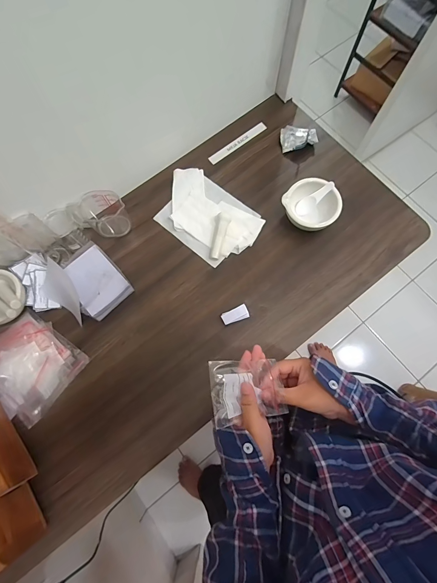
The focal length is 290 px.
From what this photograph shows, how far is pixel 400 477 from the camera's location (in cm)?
25.9

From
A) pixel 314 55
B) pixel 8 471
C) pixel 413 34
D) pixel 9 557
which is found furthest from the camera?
pixel 314 55

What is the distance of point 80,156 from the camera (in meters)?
0.53

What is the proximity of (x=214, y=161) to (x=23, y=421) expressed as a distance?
0.60m

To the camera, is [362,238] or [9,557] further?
[362,238]

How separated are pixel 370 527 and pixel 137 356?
0.40 metres

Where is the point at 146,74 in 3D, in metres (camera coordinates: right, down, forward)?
(-0.124, -0.373, 0.505)

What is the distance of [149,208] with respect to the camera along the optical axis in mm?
600

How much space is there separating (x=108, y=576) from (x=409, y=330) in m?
1.52

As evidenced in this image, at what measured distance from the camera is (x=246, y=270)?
0.56m

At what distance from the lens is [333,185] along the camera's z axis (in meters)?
0.54

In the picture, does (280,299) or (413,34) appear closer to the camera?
(280,299)

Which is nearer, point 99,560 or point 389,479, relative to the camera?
point 389,479

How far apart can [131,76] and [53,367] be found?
1.678 ft

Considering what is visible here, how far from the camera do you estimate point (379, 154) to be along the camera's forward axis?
142.9 centimetres

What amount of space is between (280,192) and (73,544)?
94.0 centimetres

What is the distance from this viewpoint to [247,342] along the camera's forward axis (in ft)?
1.71

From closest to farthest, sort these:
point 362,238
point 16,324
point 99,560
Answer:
point 16,324 < point 362,238 < point 99,560

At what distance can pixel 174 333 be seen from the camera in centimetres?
53.5

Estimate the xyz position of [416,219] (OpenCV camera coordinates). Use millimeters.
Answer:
(377, -137, 559)

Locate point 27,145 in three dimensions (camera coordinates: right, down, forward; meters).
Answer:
(-0.309, -0.235, 0.476)

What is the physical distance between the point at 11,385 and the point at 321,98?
6.304 feet

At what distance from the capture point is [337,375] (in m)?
0.35
